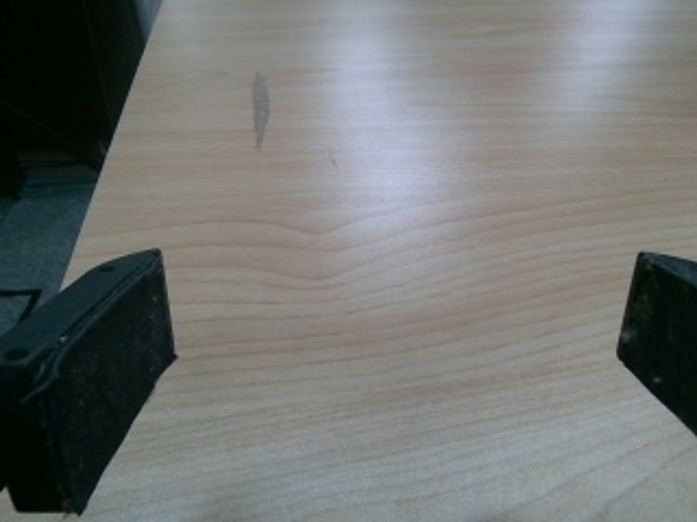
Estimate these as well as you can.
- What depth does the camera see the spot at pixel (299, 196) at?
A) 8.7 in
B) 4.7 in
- A
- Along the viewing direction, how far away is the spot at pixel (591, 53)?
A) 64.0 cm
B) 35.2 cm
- B
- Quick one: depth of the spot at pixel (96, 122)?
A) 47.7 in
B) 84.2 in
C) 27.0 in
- A
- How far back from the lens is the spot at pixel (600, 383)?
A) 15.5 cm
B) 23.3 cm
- A
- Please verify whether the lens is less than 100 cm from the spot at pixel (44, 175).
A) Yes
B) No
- B
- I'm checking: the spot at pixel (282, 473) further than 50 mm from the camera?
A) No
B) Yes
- B
